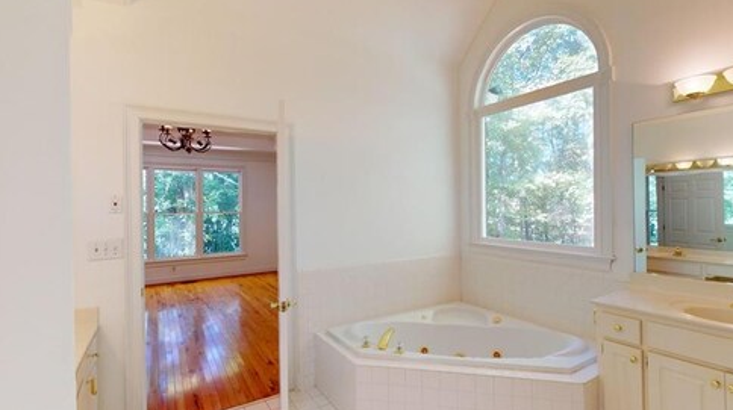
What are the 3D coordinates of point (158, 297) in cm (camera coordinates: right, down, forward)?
(-295, 132, 551)

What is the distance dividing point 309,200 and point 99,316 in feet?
4.64

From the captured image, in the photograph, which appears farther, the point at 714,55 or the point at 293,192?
the point at 293,192

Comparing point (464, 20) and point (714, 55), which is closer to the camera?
point (714, 55)

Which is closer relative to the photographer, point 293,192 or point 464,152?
point 293,192

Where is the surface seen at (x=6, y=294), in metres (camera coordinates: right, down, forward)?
(-0.27, 0.07, 0.30)

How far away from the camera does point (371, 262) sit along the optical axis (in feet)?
10.1

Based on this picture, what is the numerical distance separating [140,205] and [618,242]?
9.67 ft

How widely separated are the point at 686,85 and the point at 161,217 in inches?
264

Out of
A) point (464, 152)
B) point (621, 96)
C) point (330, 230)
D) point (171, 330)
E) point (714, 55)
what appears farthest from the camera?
point (171, 330)

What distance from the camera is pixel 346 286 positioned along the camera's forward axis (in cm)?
294

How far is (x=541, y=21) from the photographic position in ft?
9.17

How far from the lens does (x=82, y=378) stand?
166 centimetres

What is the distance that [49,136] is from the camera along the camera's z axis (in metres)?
0.32

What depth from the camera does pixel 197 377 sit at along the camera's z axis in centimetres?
304

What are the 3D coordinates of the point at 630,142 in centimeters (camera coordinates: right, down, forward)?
(166, -39, 224)

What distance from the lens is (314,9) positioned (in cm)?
270

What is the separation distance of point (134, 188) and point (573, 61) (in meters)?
3.02

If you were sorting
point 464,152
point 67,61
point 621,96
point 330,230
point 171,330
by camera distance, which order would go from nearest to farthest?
point 67,61
point 621,96
point 330,230
point 464,152
point 171,330

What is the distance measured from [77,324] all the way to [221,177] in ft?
16.1

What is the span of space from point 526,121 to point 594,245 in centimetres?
111

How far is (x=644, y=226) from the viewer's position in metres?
2.18

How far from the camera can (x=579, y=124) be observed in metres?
2.58
